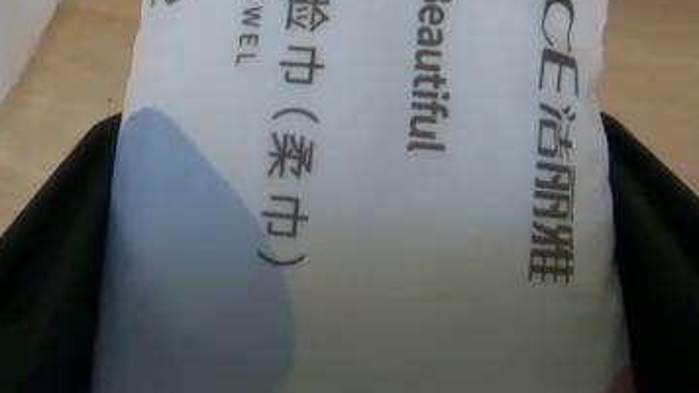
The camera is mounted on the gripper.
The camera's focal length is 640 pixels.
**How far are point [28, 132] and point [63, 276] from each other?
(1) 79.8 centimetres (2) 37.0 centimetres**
2

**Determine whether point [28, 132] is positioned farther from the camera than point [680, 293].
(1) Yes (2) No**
1

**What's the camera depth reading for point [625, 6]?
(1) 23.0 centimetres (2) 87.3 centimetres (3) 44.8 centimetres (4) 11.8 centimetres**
3

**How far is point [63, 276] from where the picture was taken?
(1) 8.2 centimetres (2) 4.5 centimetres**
1

